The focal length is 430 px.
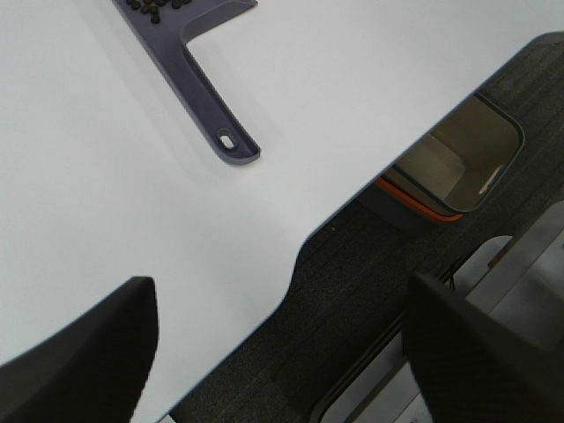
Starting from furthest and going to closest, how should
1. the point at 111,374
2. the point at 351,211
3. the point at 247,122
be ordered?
the point at 351,211, the point at 247,122, the point at 111,374

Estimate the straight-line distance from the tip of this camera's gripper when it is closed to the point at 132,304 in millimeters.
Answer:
40

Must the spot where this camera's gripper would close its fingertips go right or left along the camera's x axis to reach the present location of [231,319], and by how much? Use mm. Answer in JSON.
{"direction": "left", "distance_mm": 36}

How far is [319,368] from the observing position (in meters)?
0.927

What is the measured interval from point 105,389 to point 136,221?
0.270 meters

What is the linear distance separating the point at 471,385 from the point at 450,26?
41.9 cm

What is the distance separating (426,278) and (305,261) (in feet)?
2.949

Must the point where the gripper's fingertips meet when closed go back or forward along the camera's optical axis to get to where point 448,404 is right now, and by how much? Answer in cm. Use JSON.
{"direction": "back", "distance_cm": 2.5}

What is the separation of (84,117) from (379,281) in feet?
2.573

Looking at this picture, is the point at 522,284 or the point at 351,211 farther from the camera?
the point at 351,211

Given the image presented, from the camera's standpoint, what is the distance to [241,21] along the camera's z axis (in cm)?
42.0

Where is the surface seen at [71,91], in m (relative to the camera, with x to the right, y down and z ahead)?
(-0.183, -0.089, 0.386)

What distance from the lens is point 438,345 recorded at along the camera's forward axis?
100 mm

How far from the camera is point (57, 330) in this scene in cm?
31.5

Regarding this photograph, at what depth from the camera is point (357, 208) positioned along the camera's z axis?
105.7 cm

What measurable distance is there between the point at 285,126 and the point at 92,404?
1.042 ft

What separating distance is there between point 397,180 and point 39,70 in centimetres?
62.9

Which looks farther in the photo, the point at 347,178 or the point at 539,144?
the point at 539,144

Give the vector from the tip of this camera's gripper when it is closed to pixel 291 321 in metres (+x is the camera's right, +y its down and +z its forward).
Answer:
(0.024, 0.251, 0.834)

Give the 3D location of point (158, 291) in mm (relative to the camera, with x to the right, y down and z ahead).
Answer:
(-92, 74, 327)

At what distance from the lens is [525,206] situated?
1.103 meters

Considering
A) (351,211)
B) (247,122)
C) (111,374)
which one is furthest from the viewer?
(351,211)

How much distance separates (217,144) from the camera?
0.369 metres

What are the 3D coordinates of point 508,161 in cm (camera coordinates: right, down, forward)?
(45.0, -6.0, 86.8)

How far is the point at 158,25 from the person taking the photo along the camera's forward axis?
0.412 metres

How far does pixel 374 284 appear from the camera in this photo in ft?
3.268

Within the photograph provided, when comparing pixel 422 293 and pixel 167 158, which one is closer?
pixel 422 293
